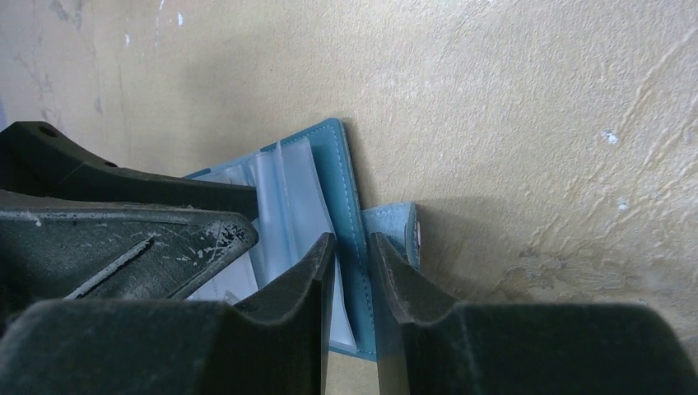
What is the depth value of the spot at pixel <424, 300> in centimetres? 7.9 centimetres
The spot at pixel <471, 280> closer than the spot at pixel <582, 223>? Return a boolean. false
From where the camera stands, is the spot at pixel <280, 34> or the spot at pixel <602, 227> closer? the spot at pixel <602, 227>
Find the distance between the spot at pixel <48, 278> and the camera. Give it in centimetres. 11.8 centimetres
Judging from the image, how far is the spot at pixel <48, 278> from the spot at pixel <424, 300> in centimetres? 12.4 centimetres
